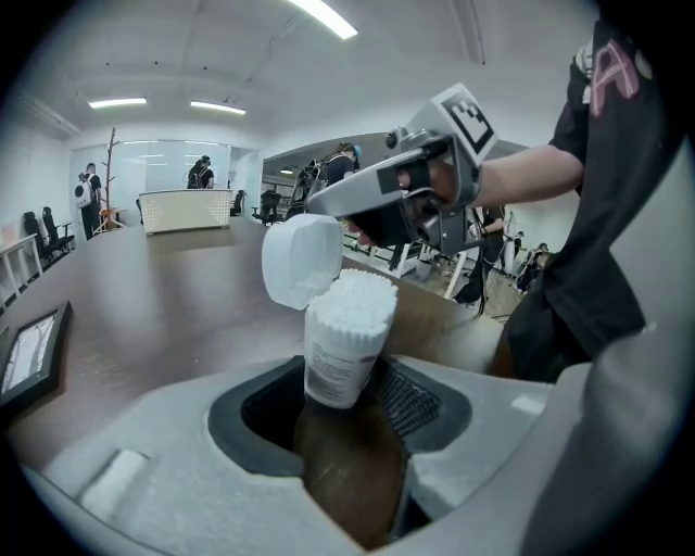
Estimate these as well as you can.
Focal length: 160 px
Which sits in front relative to the camera, point 394,343 or point 325,371? point 325,371
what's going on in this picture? a gripper is around a white tub on a dark table while someone's arm with another gripper device reaches in, and more people are in the room behind.
In this image, is the cotton swab container at 344,331 over 160 mm away from the camera? Return a boolean. false
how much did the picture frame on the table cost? i can't tell its price from a photo.
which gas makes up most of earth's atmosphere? nitrogen
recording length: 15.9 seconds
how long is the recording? 15.9 seconds
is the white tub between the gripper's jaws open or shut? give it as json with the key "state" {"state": "open"}
